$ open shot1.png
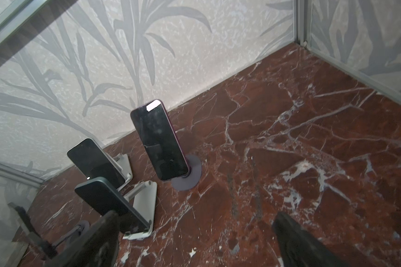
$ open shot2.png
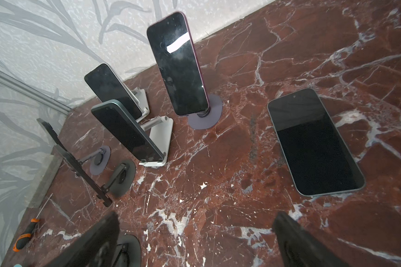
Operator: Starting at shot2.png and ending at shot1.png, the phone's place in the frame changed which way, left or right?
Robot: Left.
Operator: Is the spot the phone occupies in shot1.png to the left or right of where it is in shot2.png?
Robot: Left.
